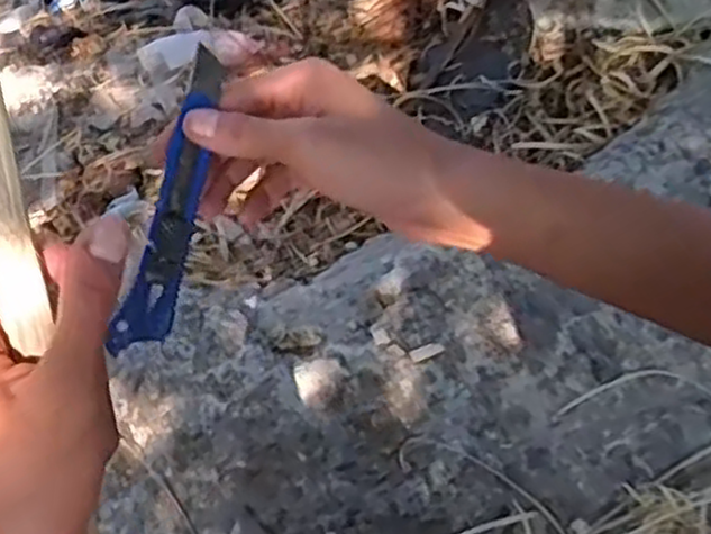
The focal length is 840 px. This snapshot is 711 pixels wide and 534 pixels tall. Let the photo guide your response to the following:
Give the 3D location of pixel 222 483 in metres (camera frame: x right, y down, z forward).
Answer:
(-0.120, 0.193, 0.758)

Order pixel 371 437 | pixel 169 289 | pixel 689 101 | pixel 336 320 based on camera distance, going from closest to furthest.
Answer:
1. pixel 169 289
2. pixel 371 437
3. pixel 336 320
4. pixel 689 101

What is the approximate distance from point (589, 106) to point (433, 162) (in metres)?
0.766

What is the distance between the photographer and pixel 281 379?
2.600ft

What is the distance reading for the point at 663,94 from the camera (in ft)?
3.549

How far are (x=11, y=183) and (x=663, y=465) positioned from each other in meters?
0.705

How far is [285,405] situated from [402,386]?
0.352ft

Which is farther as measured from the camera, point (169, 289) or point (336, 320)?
point (336, 320)

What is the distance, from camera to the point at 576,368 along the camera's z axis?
0.843m

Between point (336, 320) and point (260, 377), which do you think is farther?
point (336, 320)

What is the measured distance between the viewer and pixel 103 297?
0.301m

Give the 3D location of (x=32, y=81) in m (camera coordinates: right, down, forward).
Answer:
(-0.498, -0.286, 1.221)

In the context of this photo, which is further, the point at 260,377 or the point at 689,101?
the point at 689,101

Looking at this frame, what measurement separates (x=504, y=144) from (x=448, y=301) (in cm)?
34.2

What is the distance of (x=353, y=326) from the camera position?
2.839 feet

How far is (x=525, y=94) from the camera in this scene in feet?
3.689

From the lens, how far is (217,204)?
17.93 inches

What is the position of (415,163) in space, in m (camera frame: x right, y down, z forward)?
(0.025, -0.048, 0.402)

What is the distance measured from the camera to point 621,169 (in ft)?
3.197

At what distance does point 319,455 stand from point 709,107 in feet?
1.917

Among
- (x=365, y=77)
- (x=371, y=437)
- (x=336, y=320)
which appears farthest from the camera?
(x=365, y=77)

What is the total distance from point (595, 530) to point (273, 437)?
28.8 centimetres

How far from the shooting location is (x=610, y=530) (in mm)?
817
